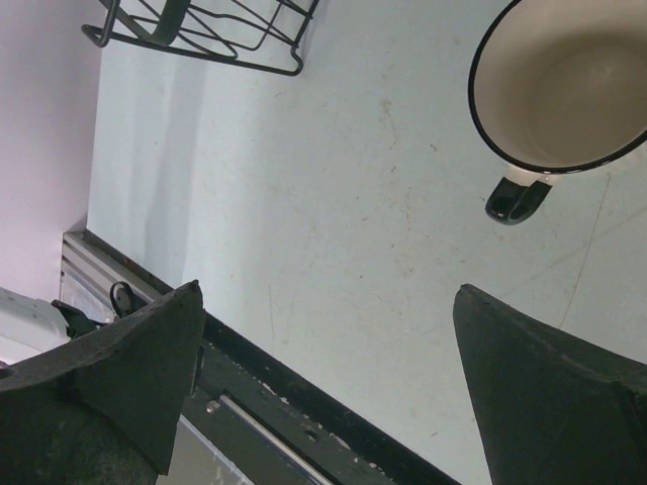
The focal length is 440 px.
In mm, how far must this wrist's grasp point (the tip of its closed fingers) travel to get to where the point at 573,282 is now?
206

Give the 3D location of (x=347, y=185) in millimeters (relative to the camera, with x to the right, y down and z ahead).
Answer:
(21, -50, 383)

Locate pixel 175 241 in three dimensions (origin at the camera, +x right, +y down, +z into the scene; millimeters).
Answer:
(-186, -1, 552)

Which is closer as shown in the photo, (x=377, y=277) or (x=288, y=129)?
(x=377, y=277)

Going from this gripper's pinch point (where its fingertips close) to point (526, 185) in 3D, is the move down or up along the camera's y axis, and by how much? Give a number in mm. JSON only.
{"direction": "up", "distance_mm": 45}

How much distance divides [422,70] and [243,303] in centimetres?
29.8

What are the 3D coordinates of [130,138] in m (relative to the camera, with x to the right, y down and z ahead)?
(-0.265, -0.143, 0.604)

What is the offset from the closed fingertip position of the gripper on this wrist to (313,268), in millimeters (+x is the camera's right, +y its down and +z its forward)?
(-10, 7, 264)

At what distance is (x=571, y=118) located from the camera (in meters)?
0.265

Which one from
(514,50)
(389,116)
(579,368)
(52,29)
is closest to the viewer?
(579,368)

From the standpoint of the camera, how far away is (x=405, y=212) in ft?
1.144

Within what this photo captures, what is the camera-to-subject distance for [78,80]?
0.699 metres

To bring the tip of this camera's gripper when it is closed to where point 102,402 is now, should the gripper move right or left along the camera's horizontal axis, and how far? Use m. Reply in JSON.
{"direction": "left", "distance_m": 0.044}

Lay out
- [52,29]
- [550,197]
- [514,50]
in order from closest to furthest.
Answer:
1. [514,50]
2. [550,197]
3. [52,29]

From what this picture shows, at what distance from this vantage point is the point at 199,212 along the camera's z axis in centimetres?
51.8

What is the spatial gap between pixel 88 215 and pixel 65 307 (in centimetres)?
24.5

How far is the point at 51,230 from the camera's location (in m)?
0.746

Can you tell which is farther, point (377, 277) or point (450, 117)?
point (377, 277)

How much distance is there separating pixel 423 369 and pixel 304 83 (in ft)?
0.898

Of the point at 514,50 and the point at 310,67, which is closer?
the point at 514,50

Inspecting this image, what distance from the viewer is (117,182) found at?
634 millimetres

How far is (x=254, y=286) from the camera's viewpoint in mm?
468

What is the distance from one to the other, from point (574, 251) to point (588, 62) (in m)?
0.115

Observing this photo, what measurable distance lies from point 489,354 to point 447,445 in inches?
10.49

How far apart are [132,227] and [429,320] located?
0.452 meters

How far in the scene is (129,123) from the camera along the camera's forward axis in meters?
0.602

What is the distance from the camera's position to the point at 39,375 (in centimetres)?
7.4
